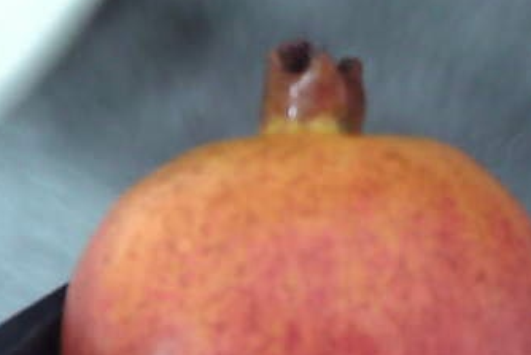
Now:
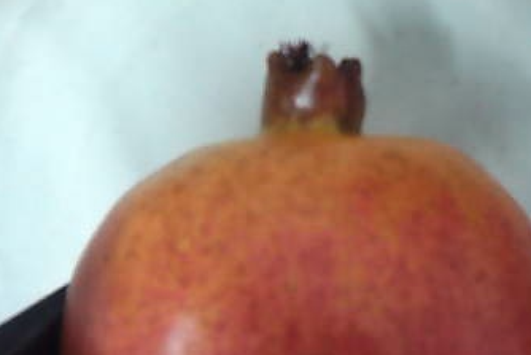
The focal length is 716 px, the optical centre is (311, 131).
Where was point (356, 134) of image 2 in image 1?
moved
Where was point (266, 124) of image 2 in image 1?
moved
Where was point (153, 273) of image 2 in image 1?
moved
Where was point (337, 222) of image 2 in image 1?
moved
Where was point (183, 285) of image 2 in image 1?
moved
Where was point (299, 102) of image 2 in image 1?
moved
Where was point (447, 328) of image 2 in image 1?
moved
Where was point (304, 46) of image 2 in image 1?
moved
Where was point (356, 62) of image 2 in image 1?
moved
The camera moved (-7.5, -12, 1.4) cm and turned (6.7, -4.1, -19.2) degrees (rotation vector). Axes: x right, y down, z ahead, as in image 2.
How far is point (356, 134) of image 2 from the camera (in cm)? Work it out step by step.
In image 1: it moved, so can't triangulate
Estimated depth ~ 10.7 cm
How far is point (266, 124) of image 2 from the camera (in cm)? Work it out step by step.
In image 1: it moved, so can't triangulate
Estimated depth ~ 10.7 cm
